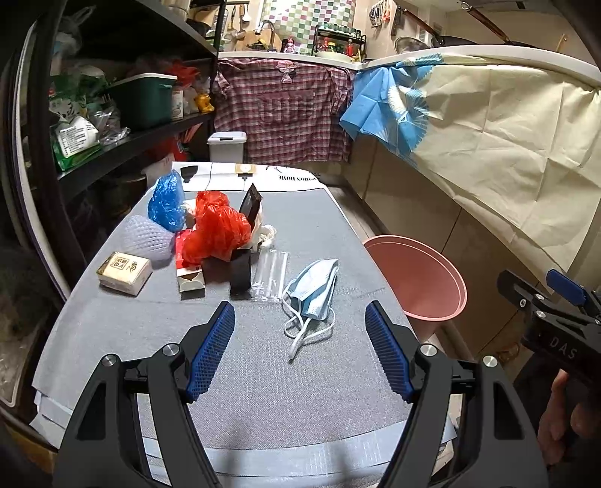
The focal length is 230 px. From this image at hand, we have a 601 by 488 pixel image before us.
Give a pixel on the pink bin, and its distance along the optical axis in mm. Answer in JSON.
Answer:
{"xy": [417, 278], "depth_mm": 520}

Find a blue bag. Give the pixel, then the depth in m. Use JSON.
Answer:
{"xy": [167, 203], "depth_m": 0.307}

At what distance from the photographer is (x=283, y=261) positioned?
1.113 feet

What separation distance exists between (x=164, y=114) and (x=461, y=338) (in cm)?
110.7

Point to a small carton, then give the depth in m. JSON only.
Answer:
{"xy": [192, 282], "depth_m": 0.255}

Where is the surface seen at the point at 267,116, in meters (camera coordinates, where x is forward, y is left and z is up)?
(1.143, 0.188, 0.712)

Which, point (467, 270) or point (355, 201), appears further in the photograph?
point (355, 201)

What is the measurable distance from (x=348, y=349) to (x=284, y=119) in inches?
49.35

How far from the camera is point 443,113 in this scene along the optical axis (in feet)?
1.51

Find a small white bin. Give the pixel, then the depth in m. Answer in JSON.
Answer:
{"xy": [227, 145], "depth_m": 1.002}

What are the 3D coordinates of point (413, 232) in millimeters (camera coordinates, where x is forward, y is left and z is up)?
(734, -390, 41)

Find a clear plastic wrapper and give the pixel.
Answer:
(271,276)

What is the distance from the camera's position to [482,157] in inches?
14.55

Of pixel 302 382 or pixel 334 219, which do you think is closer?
pixel 302 382

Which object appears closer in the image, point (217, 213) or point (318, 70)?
point (217, 213)

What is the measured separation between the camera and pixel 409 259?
0.52 m

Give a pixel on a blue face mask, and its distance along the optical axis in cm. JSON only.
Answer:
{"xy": [314, 291], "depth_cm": 25.2}

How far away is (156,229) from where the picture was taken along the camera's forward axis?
29.1 centimetres

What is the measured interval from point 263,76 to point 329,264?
1206mm

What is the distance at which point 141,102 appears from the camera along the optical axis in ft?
1.39

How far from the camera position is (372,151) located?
1.00 m

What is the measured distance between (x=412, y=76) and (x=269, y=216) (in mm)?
711

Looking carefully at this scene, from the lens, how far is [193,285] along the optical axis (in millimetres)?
256
